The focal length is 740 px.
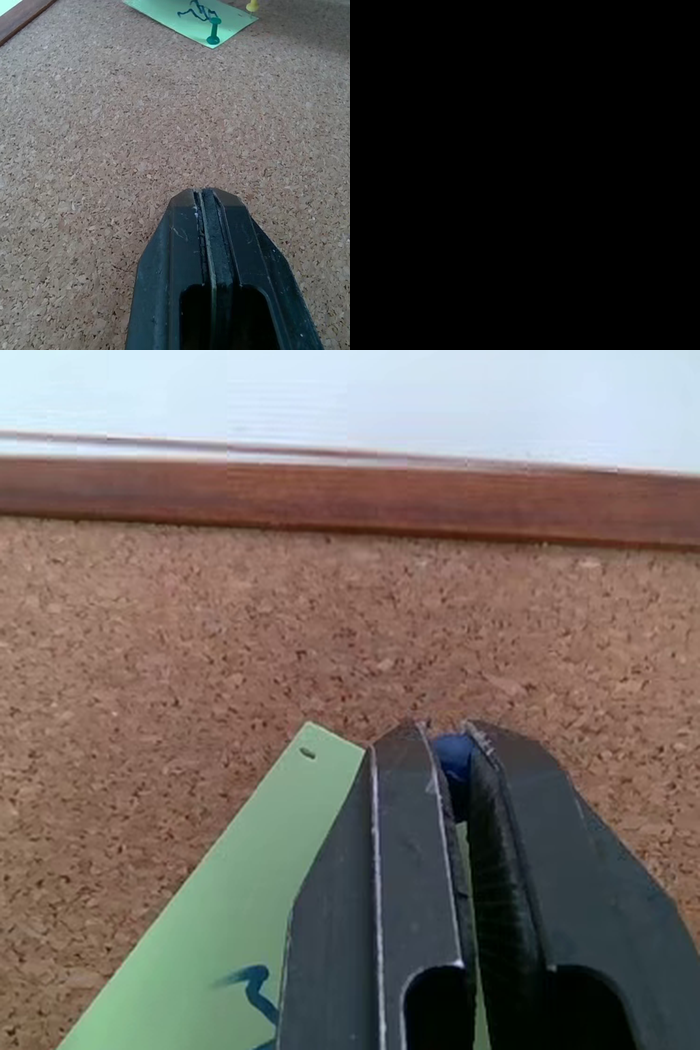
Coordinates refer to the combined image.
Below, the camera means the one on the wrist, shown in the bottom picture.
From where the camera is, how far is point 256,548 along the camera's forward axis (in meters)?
0.15

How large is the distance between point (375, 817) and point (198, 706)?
59 millimetres

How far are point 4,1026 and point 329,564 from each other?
0.09m

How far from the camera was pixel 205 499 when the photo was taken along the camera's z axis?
15.5 cm

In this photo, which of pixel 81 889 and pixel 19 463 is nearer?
pixel 81 889

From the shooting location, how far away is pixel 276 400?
0.21 meters

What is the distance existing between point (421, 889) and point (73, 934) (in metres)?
0.06

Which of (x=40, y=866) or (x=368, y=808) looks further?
(x=40, y=866)

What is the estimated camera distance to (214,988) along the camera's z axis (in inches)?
3.90

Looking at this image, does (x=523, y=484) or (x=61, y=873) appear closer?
(x=61, y=873)

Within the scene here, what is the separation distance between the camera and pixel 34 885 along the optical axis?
0.364 ft

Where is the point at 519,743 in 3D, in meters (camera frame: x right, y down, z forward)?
(0.021, 0.005, 0.091)

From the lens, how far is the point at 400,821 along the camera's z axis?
0.245ft

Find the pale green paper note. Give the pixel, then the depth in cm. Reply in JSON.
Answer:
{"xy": [198, 1049], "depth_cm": 9.5}

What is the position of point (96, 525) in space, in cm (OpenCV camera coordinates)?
(-5.5, -3.8, 15.8)

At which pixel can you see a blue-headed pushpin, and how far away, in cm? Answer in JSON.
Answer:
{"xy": [452, 758], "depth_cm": 9.4}

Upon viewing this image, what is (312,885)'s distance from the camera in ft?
0.23

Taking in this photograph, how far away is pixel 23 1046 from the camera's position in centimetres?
9.8

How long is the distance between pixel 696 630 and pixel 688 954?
7.8 cm
